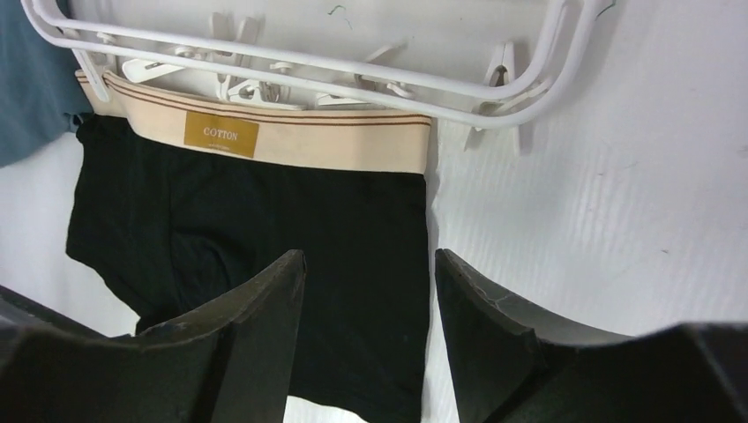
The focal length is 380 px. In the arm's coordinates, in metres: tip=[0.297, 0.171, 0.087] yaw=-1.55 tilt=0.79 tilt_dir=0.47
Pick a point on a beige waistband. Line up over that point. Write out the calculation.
Beige waistband: pixel (362, 140)
Going straight down, the gripper lands at: (422, 219)
Error right in the picture ≈ -0.036 m
Error up in the picture ≈ 0.044 m
Picture right, in the arm's axes = (cos(yaw), sin(yaw)) = (cos(-1.55), sin(-1.55)) = (0.021, -1.000)
Picture up, in the arm's axes = (-sin(yaw), cos(yaw)) = (1.000, 0.021)
Move = error right * picture right + error up * picture up = -0.036 * (0.021, -1.000) + 0.044 * (1.000, 0.021) = (0.043, 0.037) m
Goal = tip + move = (0.297, 0.171) + (0.043, 0.037) = (0.340, 0.208) m
Length of the move = sqrt(0.043^2 + 0.037^2) = 0.057 m
Lined up before moving (within 0.02 m)? 0.057 >= 0.02, so no
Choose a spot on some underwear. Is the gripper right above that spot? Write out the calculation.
Underwear: pixel (190, 216)
Going straight down, the gripper lands at: (422, 219)
Error right in the picture ≈ -0.182 m
Error up in the picture ≈ -0.012 m
Picture right, in the arm's axes = (cos(yaw), sin(yaw)) = (cos(-1.55), sin(-1.55)) = (0.021, -1.000)
Picture up, in the arm's axes = (-sin(yaw), cos(yaw)) = (1.000, 0.021)
Move = error right * picture right + error up * picture up = -0.182 * (0.021, -1.000) + (-0.012) * (1.000, 0.021) = (-0.016, 0.182) m
Goal = tip + move = (0.297, 0.171) + (-0.016, 0.182) = (0.281, 0.353) m
Length of the move = sqrt((-0.016)^2 + 0.182^2) = 0.183 m
Lined up (within 0.02 m)? 0.183 >= 0.02, so no
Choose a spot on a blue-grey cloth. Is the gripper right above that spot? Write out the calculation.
Blue-grey cloth: pixel (42, 97)
Going straight down, the gripper lands at: (422, 219)
Error right in the picture ≈ -0.318 m
Error up in the picture ≈ 0.080 m
Picture right, in the arm's axes = (cos(yaw), sin(yaw)) = (cos(-1.55), sin(-1.55)) = (0.021, -1.000)
Picture up, in the arm's axes = (-sin(yaw), cos(yaw)) = (1.000, 0.021)
Move = error right * picture right + error up * picture up = -0.318 * (0.021, -1.000) + 0.080 * (1.000, 0.021) = (0.073, 0.320) m
Goal = tip + move = (0.297, 0.171) + (0.073, 0.320) = (0.370, 0.491) m
Length of the move = sqrt(0.073^2 + 0.320^2) = 0.328 m
Lined up (within 0.02 m)? 0.328 >= 0.02, so no
